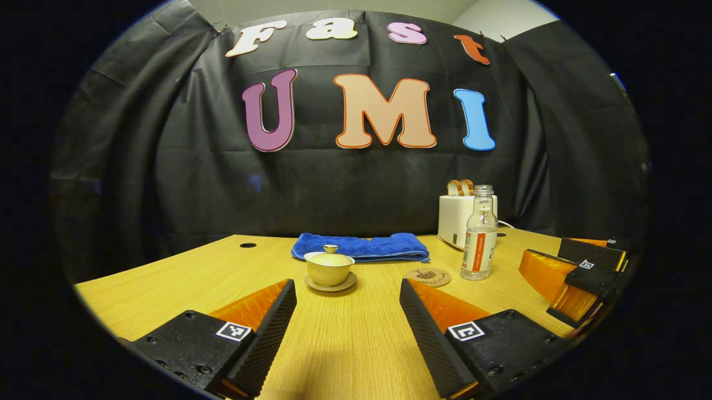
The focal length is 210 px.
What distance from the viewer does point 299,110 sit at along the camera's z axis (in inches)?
24.04

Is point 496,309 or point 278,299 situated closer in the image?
point 278,299

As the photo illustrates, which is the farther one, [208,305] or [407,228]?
[407,228]

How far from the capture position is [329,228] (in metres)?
0.680

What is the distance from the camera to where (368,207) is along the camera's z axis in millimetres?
670

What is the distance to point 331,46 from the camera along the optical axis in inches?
23.81

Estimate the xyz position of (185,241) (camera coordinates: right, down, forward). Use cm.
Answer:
(-63.5, 18.4, 55.0)

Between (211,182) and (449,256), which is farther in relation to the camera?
(211,182)

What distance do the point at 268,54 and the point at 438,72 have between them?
2.354 feet

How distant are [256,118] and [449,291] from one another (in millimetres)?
780

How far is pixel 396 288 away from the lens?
0.313m

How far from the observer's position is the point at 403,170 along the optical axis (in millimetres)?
649

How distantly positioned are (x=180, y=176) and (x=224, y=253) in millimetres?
391

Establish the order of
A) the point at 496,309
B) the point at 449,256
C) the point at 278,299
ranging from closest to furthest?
the point at 278,299, the point at 496,309, the point at 449,256

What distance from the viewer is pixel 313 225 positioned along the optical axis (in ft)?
2.220

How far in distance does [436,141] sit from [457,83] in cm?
33.0

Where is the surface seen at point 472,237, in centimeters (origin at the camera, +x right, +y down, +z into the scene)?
(20.2, 7.4, 30.9)

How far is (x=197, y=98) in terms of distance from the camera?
0.545 m

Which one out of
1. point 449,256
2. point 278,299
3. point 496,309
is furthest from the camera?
point 449,256

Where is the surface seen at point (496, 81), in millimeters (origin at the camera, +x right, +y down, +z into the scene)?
(645, -598, 600)

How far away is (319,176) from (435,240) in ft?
1.469

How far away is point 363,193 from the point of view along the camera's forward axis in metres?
0.662

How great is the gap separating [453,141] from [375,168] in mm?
309
